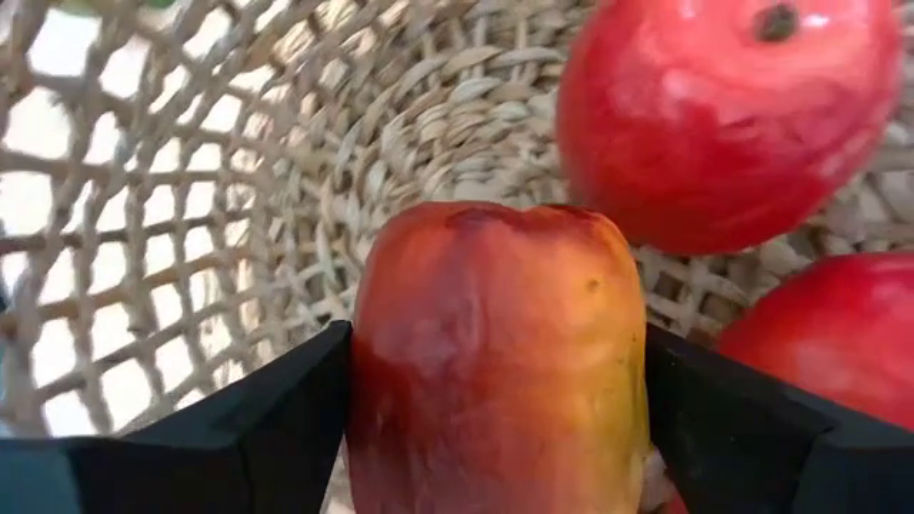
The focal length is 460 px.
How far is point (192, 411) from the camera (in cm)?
6.3
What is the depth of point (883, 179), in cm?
14.6
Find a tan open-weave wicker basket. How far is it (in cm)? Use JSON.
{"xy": [309, 113], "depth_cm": 21.8}
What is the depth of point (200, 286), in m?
0.206
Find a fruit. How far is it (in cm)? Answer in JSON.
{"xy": [500, 416], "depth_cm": 7.6}
